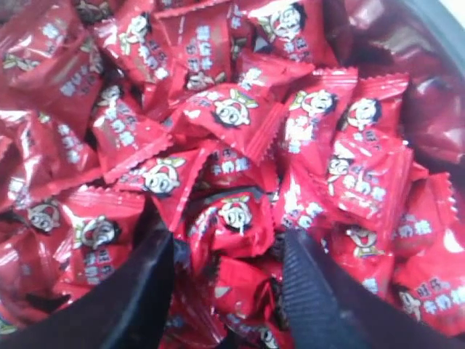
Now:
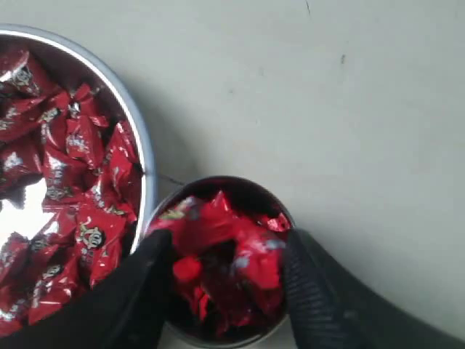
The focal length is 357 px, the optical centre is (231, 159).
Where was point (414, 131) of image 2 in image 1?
out of view
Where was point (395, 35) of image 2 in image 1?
out of view
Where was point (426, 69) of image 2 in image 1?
out of view
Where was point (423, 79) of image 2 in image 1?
out of view
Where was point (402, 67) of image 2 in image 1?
out of view
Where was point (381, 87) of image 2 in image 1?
out of view
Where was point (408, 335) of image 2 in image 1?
on the gripper
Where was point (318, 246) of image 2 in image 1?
on the gripper
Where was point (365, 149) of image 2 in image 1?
out of view
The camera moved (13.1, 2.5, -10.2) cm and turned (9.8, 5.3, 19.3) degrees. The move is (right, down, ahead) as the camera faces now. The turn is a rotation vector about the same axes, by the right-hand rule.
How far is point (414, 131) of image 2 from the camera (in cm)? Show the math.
Same point in image 1: out of view, so can't triangulate
Depth ≈ 23.9 cm
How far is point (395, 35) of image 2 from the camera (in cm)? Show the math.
Same point in image 1: out of view, so can't triangulate
Depth ≈ 26.1 cm
